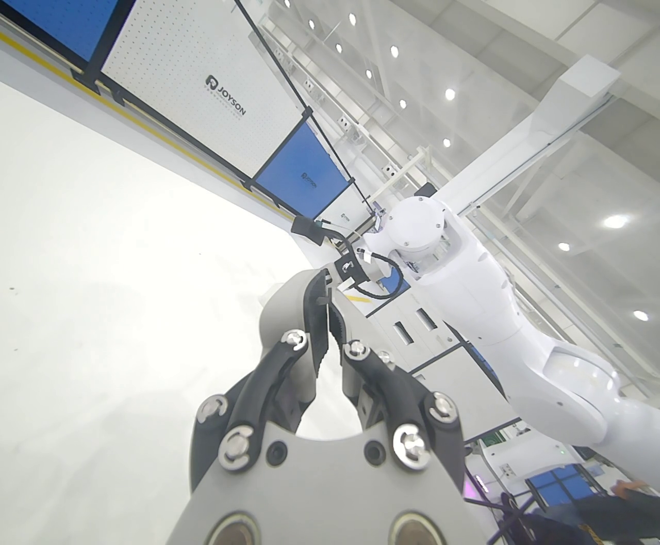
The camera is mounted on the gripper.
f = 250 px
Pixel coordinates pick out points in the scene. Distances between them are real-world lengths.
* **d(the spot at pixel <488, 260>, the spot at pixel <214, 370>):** 0.4m
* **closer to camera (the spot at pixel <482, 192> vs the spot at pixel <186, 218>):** the spot at pixel <186, 218>
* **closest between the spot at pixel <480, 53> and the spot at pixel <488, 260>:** the spot at pixel <488, 260>
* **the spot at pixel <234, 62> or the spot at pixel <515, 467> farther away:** the spot at pixel <515, 467>
